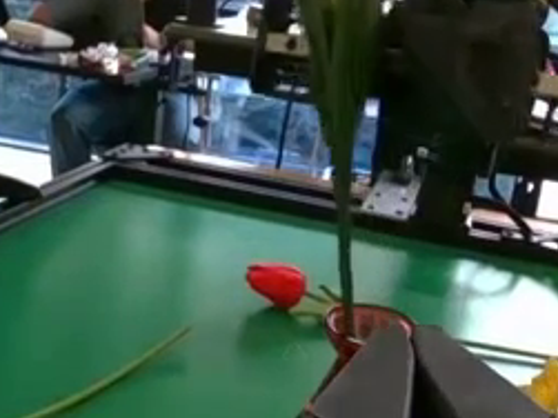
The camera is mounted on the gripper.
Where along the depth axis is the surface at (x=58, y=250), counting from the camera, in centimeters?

approx. 61 cm

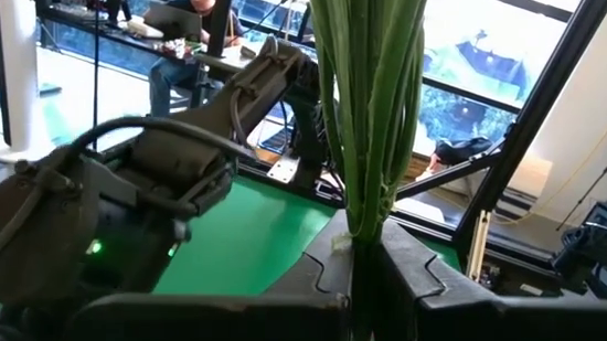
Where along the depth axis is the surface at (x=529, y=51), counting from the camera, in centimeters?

approx. 325 cm

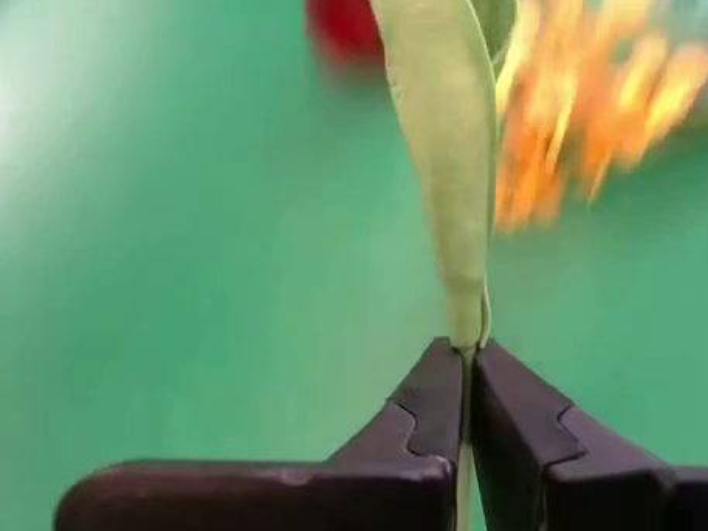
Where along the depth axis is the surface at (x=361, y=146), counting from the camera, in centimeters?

approx. 29 cm

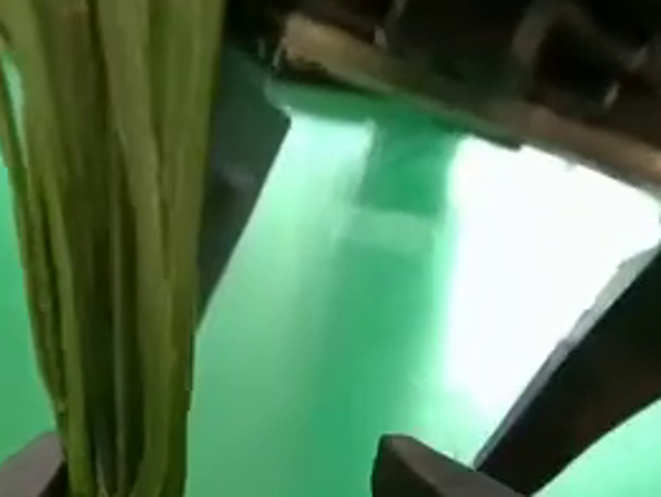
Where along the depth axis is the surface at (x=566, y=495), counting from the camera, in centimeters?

approx. 26 cm

